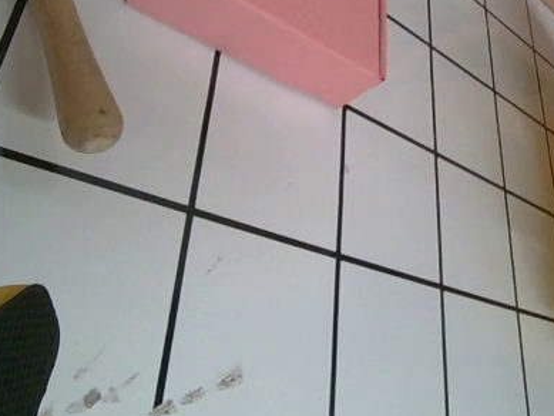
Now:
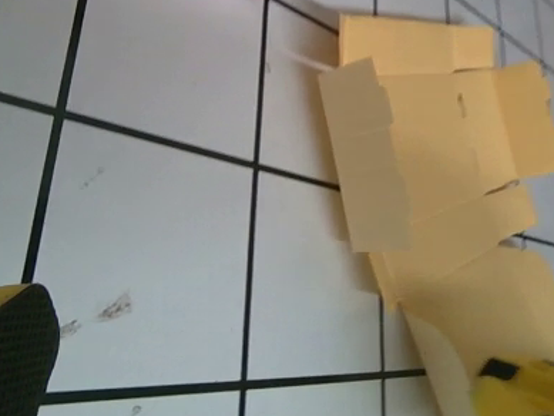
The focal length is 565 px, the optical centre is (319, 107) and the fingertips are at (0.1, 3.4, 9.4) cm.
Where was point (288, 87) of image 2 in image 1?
[364, 185]
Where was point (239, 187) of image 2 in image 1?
[325, 274]
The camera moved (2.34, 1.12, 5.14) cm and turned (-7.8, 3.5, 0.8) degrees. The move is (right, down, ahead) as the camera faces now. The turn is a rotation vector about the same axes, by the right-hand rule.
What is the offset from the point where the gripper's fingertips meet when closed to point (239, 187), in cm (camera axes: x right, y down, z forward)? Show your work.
Same point in image 1: (325, 274)
Lens distortion: small
Corrected for the turn = (325, 274) rotated by (7.8, -3.5, -0.8) degrees = (292, 193)
Parallax in x = 292 - 239 = 53 px
Pixels from centre = 292 - 319 = -27 px
Depth = (focal length × move right - pixels from centre × move ahead) / parallax = (565 × 2.34 - (-27) × 5.14) / 53 = (1322.1 - (-138.78)) / 53 = 1460.88 / 53 = 27.6 cm
Right of the camera = (x - centre x) × depth / focal length = (239 - 319) × 27.6 / 565 = -3.9 cm
Down from the camera = (y - centre y) × depth / focal length = (187 - 107) × 27.6 / 565 = 3.9 cm
From the fingertips = (right, down, depth) - fingertips = (-3.9, 3.9, 27.6) - (0.1, 3.4, 9.4) = (-4.0, 0.5, 18.2) cm
Between the fingers? no
